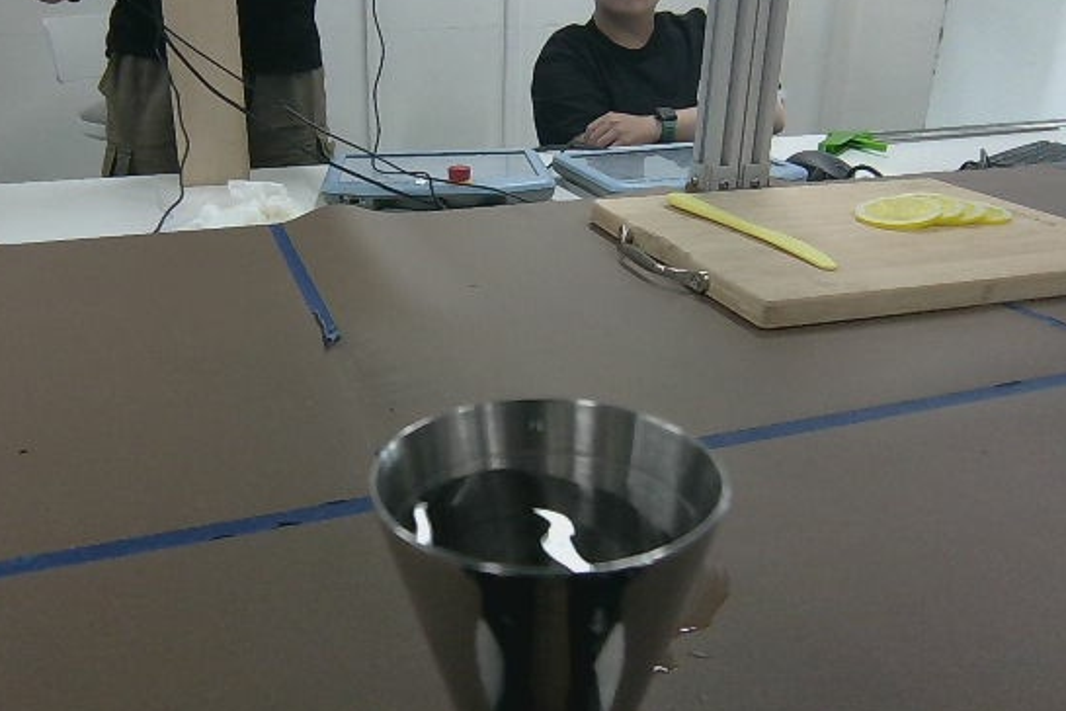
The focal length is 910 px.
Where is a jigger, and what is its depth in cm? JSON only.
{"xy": [549, 524], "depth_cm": 17.4}
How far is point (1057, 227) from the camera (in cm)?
65.4
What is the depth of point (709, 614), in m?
0.29
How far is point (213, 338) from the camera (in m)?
0.49
